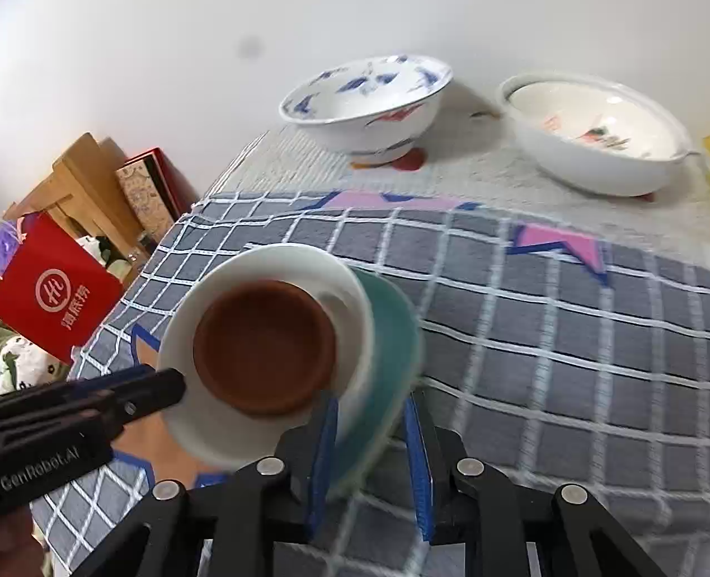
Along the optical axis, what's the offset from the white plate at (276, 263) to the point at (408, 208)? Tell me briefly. The point at (408, 208) is 0.078 meters farther back.
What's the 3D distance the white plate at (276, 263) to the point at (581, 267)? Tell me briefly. About 0.204 meters.
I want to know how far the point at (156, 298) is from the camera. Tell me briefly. 0.302 meters from the camera.
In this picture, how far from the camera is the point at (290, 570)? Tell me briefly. About 0.140 meters.
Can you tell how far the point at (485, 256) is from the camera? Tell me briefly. Its depth is about 0.232 meters.
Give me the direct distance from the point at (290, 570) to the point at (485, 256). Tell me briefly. Estimated: 0.237 meters.
